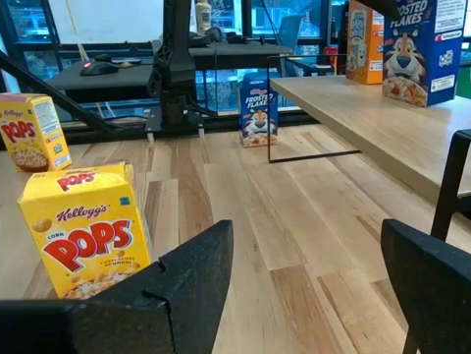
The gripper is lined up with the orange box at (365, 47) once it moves 10.7 cm right and 6.9 cm up.
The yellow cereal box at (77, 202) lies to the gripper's left.
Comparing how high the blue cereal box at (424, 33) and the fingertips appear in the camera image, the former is higher.
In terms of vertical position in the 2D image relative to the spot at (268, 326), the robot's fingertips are further up.
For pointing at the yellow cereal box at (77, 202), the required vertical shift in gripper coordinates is down.
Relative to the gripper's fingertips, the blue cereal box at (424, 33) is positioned 13.4 cm right, 7.9 cm up and 25.7 cm forward.
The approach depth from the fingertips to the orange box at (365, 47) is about 38.7 cm.
